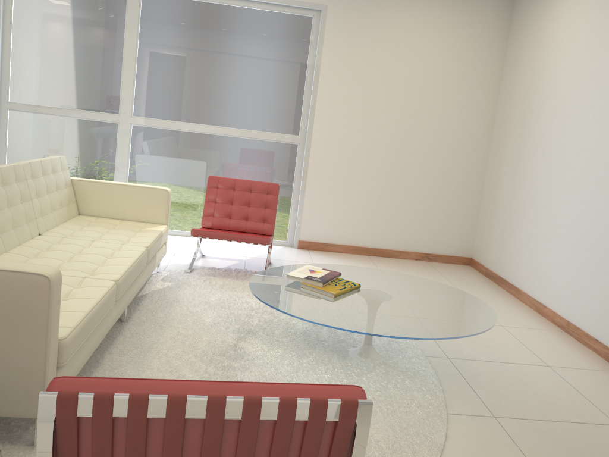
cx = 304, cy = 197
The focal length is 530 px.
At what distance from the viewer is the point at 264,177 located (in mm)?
5959

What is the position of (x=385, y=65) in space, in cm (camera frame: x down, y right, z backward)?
(-146, 90, -582)

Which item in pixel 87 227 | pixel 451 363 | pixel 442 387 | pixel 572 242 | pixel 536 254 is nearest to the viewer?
pixel 442 387

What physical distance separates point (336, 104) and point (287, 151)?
75 cm

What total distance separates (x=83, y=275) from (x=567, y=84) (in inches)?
165

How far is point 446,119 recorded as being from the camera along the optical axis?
596 centimetres

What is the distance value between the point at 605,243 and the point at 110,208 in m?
3.88

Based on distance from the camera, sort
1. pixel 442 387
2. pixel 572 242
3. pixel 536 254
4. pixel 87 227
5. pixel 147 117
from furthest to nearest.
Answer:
pixel 147 117 > pixel 536 254 > pixel 572 242 > pixel 87 227 > pixel 442 387

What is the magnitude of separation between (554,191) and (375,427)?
306 centimetres

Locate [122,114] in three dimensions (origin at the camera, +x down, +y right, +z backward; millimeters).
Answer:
(-901, -1976, -5727)

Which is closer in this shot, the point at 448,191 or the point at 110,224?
the point at 110,224

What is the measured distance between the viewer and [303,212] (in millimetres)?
5985

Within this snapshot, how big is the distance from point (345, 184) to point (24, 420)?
4224 millimetres

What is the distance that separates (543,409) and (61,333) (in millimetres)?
2524

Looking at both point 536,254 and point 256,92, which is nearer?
point 536,254

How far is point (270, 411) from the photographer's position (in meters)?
1.14

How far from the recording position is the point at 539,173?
494 cm

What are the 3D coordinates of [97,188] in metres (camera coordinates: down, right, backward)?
(-0.07, -1.71, -4.34)

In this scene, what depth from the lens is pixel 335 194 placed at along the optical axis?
5.99m

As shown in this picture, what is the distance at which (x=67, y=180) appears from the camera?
423cm

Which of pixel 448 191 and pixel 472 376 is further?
pixel 448 191

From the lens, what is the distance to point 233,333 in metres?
3.43

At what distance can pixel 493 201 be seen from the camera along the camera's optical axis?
19.1ft
